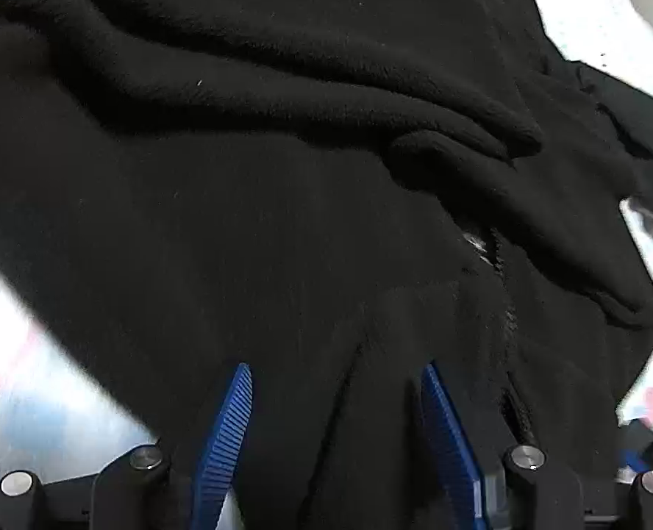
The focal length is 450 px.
How far from the camera would you say the spot at pixel (97, 49) is in millimeters? Number only.
=> 112
Compute the depth of the spot at pixel (251, 262) in camera coordinates. (in millimeters) Number only.
=> 137
How far does the camera sit from the spot at pixel (226, 216) in millimeters? Number only.
=> 138
how far is it the spot at pixel (137, 142) to the spot at pixel (510, 259)
(in millimeters) Number only.
=> 178
Work out how far the spot at pixel (174, 79) is from the camera's viewpoint. (in millimeters) Number only.
=> 128
Need depth of the spot at pixel (137, 142) from the camera. (in millimeters) Number only.
=> 130
